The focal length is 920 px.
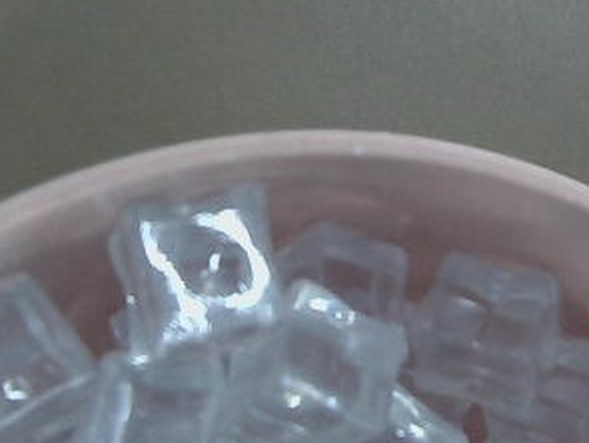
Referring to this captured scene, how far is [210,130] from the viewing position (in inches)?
9.11

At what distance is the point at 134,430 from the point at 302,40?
4.35 inches

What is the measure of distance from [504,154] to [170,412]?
118 millimetres

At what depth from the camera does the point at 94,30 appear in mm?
228

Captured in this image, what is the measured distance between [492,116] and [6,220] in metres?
0.126

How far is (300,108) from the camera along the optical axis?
0.766ft

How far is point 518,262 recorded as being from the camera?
0.185 metres

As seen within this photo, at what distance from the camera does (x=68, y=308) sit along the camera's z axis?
0.581 ft

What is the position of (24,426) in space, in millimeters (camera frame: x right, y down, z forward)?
(-44, 34, 163)

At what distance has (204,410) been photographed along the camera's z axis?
16.6 cm

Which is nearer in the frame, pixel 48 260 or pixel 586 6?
pixel 48 260

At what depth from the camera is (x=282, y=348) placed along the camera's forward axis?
0.557 ft

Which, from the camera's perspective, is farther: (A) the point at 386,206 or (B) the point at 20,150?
(B) the point at 20,150

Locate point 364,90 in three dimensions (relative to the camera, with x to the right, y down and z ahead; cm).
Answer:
(1.8, -3.4, 23.6)

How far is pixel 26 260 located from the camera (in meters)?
0.173

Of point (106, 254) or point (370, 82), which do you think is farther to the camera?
point (370, 82)

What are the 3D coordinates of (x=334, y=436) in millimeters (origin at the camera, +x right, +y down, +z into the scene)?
(7, 39, 171)

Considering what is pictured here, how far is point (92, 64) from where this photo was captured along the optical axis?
0.749 ft

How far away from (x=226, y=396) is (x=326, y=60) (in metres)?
0.100

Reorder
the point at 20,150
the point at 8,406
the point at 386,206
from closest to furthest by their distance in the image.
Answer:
the point at 8,406, the point at 386,206, the point at 20,150

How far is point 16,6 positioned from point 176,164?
8.1 cm

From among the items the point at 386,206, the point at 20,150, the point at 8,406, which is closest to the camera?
the point at 8,406

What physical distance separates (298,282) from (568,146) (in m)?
0.102
